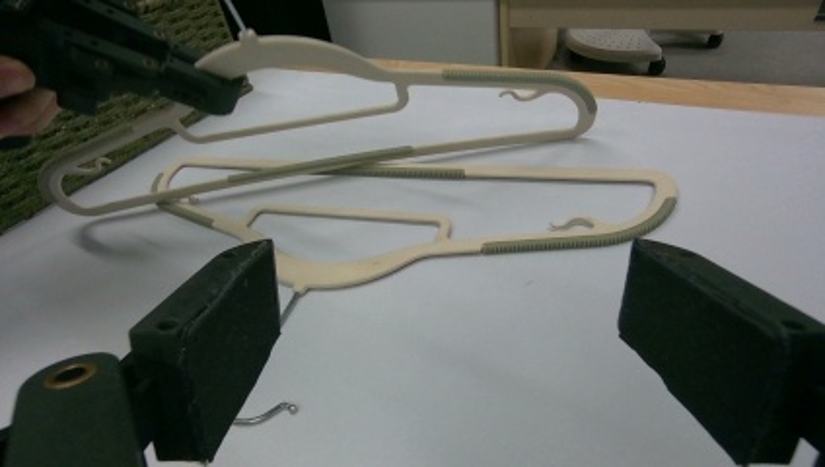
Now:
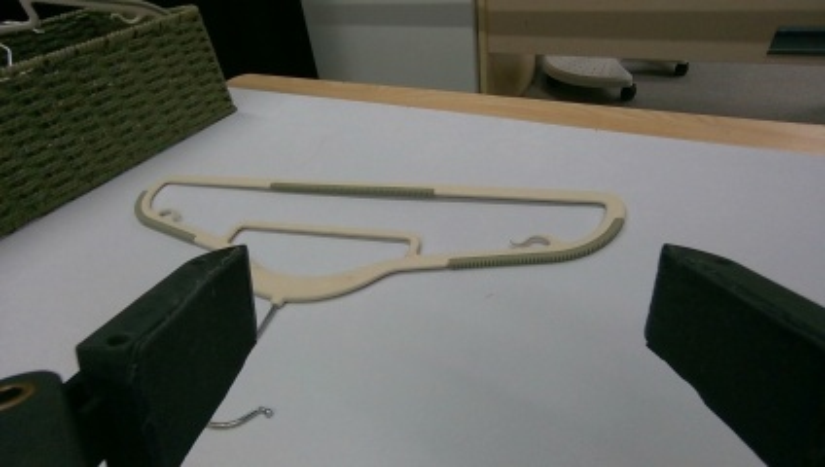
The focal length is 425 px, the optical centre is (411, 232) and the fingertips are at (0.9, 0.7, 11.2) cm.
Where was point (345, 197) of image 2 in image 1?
[368, 178]
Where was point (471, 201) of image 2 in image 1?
[505, 181]
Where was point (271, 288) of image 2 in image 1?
[294, 276]
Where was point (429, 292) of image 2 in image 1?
[462, 279]
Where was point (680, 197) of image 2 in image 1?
[738, 173]
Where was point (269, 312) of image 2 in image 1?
[291, 300]
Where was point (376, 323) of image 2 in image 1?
[405, 313]
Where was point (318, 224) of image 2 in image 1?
[340, 207]
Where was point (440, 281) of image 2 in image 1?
[473, 266]
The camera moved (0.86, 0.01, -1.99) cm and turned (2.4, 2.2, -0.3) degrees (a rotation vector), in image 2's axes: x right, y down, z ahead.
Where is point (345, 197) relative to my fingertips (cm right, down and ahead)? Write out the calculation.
In image 1: (368, 178)
Lens distortion: small
Corrected for the turn = (368, 178) rotated by (-2.4, -2.2, 0.3) degrees = (352, 196)
Disparity in x = 352 − 345 = 7 px, too small to triangulate
Depth by eye ≈ 34.8 cm
Right of the camera = (x − centre x) × depth ÷ focal length = (345 − 411) × 34.8 ÷ 425 = -5.4 cm
Down from the camera = (y − centre y) × depth ÷ focal length = (197 − 232) × 34.8 ÷ 425 = -2.9 cm
Offset = (right, down, depth) − fingertips = (-5.4, -2.9, 34.8) − (0.9, 0.7, 11.2) = (-6.3, -3.6, 23.6) cm
Between the fingers? no
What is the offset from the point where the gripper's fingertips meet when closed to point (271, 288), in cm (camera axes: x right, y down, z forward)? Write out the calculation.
In image 1: (294, 276)
Lens distortion: small
Corrected for the turn = (294, 276) rotated by (-2.4, -2.2, 0.3) degrees = (275, 294)
Disparity in y = 294 − 288 = 6 px, too small to triangulate
Depth by eye ≈ 27.4 cm
Right of the camera = (x − centre x) × depth ÷ focal length = (271 − 411) × 27.4 ÷ 425 = -9.0 cm
Down from the camera = (y − centre y) × depth ÷ focal length = (288 − 232) × 27.4 ÷ 425 = 3.6 cm
Offset = (right, down, depth) − fingertips = (-9.0, 3.6, 27.4) − (0.9, 0.7, 11.2) = (-9.9, 2.9, 16.2) cm
Between the fingers? no
